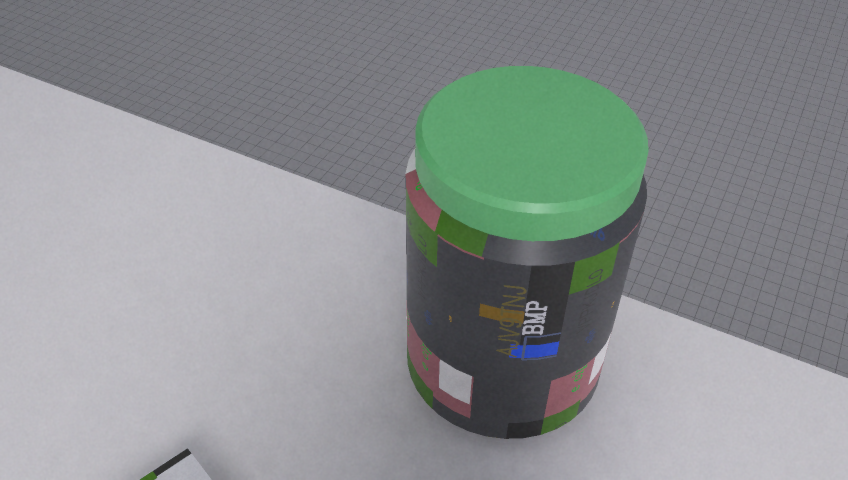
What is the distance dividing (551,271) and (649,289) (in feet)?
3.358

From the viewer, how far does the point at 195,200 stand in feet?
1.353

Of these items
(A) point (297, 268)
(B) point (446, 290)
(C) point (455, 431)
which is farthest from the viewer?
(A) point (297, 268)

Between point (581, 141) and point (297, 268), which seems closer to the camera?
point (581, 141)

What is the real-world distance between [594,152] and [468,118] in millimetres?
40

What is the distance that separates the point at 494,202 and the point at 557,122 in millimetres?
41

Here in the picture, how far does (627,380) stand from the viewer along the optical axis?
341 millimetres

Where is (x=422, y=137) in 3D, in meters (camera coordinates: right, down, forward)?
(0.000, -0.031, 0.257)

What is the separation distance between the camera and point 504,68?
0.283 meters

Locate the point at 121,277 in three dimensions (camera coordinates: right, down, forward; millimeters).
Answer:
(-134, 17, 377)

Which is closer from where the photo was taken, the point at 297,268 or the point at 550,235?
the point at 550,235

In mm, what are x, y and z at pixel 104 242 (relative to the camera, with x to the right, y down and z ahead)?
(-147, 1, 392)

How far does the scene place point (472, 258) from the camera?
0.252 meters

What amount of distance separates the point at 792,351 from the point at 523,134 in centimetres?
102.8

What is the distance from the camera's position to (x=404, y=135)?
147.3 centimetres

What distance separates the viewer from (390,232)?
0.398 metres

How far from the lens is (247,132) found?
1.474 m

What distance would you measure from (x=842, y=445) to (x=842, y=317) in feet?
3.202

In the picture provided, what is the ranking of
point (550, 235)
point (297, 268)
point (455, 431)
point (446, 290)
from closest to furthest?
point (550, 235) → point (446, 290) → point (455, 431) → point (297, 268)

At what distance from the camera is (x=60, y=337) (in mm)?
353

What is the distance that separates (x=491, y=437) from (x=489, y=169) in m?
0.122

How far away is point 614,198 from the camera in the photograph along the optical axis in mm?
242
